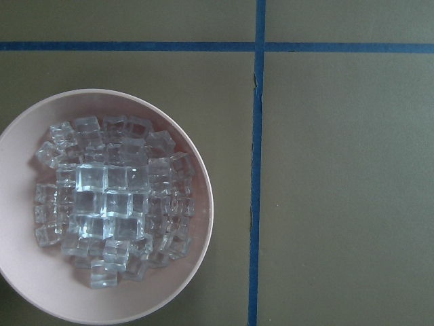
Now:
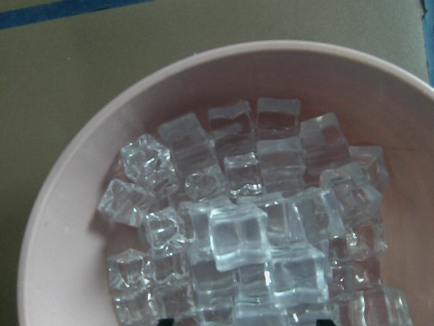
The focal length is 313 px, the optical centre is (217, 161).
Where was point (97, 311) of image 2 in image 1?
[23, 208]
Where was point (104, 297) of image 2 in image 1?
[29, 204]
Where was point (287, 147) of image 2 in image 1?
[139, 143]
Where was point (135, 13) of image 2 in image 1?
[89, 56]
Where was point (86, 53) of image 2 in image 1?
[58, 72]
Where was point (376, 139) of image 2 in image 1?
[185, 148]
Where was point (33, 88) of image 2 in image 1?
[24, 86]
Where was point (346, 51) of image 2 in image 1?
[142, 100]
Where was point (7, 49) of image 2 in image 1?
[15, 61]
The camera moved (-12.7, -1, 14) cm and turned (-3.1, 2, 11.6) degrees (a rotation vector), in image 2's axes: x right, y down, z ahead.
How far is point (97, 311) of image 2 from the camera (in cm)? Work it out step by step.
In image 1: (23, 208)
Lens distortion: small
Without the rotation = (23, 208) rotated by (3.1, -2, -11.6) degrees = (22, 231)
Parallax in y = 231 - 311 = -80 px
Pixels from centre = 231 - 161 = 70 px
Depth = (focal length * move down - pixels from centre * move ahead) / parallax = (313 * (-1) - 70 * 14) / (-80) = (-313 - 980) / (-80) = -1293 / (-80) = 16.2 cm
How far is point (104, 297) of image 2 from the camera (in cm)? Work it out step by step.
In image 1: (29, 204)
Lens distortion: small
Without the rotation = (29, 204) rotated by (3.1, -2, -11.6) degrees = (27, 226)
Parallax in x = 27 - 104 = -77 px
Pixels from centre = 27 - 217 = -190 px
Depth = (focal length * move right - pixels from centre * move ahead) / parallax = (313 * (-12.7) - (-190) * 14) / (-77) = (-3975.1 - (-2660)) / (-77) = -1315.1 / (-77) = 17.1 cm
